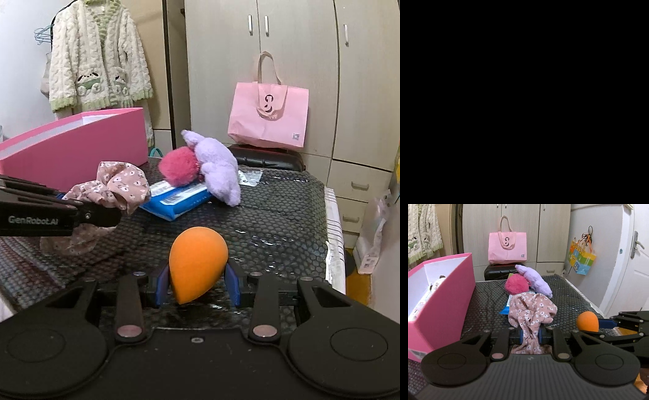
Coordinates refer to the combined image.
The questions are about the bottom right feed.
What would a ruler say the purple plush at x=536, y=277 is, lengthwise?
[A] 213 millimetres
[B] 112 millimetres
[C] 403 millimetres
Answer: B
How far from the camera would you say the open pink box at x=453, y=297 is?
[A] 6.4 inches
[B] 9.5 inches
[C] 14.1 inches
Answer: A
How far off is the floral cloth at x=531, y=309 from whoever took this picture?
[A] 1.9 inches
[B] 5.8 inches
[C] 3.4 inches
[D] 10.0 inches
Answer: B
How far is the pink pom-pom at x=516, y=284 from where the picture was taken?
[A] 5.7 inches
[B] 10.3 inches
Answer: B
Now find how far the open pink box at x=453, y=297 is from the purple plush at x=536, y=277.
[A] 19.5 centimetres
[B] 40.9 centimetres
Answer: A
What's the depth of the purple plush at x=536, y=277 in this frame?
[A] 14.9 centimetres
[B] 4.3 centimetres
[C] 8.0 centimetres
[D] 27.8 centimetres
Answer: D
